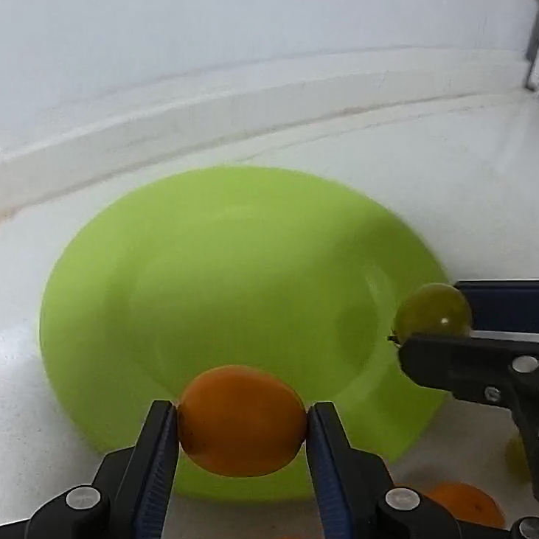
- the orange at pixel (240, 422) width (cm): 3.2
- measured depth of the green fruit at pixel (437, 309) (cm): 13.6
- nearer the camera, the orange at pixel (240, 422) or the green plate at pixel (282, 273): orange
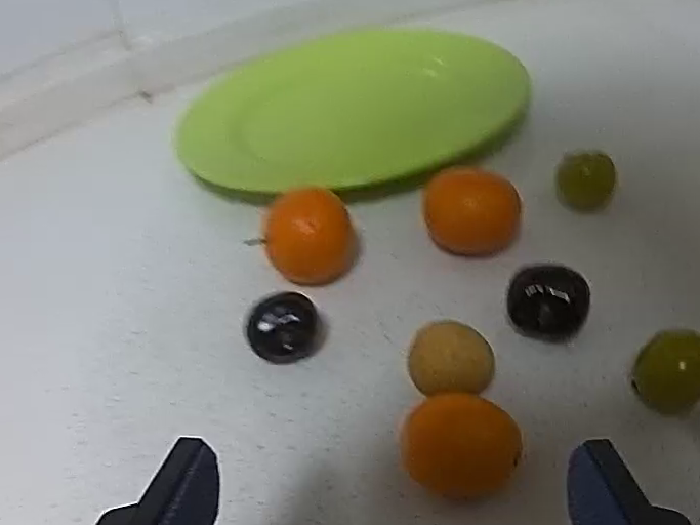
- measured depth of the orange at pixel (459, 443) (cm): 17.0
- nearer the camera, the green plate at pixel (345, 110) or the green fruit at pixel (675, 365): green fruit
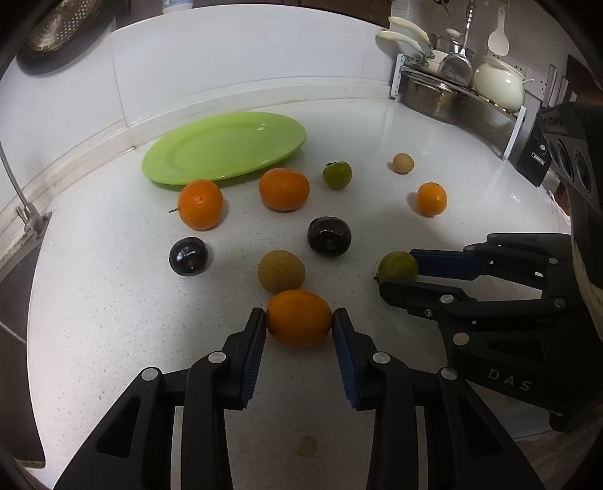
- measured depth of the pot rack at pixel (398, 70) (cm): 46.9
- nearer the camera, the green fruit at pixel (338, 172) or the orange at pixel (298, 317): orange
